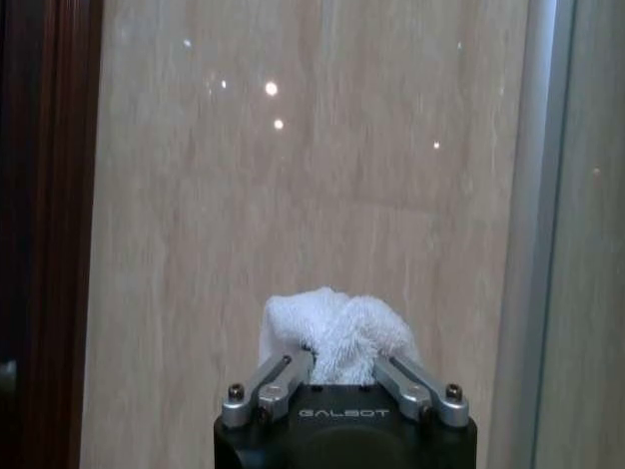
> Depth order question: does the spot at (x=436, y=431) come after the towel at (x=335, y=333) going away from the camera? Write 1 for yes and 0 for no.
0
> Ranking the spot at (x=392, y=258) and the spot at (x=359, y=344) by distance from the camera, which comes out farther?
the spot at (x=392, y=258)
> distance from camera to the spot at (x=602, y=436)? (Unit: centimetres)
about 41.6 centimetres
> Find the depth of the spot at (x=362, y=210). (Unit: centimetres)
about 40.3 centimetres
